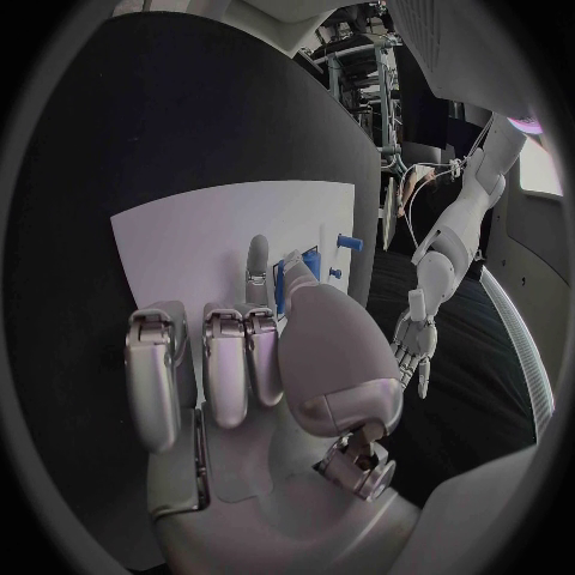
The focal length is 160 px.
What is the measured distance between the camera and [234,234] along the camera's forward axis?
0.129 meters

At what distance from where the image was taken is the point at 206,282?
0.388 feet

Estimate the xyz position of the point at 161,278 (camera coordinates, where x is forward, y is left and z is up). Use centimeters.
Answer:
(9.0, 8.3, 0.5)

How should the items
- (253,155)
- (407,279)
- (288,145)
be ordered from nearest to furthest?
(253,155), (288,145), (407,279)

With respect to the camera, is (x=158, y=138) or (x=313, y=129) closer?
(x=158, y=138)

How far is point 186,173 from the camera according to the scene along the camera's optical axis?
0.090 metres

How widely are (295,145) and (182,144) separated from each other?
12.9 cm

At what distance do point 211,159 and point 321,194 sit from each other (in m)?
0.164

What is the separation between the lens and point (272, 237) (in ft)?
0.533

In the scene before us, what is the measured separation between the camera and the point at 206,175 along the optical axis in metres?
0.101

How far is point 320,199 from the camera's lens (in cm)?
21.6

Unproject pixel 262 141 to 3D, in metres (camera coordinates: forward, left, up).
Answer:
(0.131, 0.019, 0.112)

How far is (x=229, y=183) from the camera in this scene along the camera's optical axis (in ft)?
0.382

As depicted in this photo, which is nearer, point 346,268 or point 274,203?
point 274,203

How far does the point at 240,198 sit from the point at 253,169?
2.8 centimetres

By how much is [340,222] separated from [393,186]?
5.123 ft

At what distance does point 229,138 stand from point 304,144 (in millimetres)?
111

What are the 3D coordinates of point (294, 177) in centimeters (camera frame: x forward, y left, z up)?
(17.2, -1.3, 10.3)

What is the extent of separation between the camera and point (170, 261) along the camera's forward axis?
9.4cm

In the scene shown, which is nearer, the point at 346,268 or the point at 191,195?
the point at 191,195

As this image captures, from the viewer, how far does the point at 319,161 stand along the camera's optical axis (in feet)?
0.670

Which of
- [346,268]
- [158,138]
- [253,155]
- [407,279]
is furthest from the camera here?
[407,279]

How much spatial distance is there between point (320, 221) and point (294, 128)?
0.109m
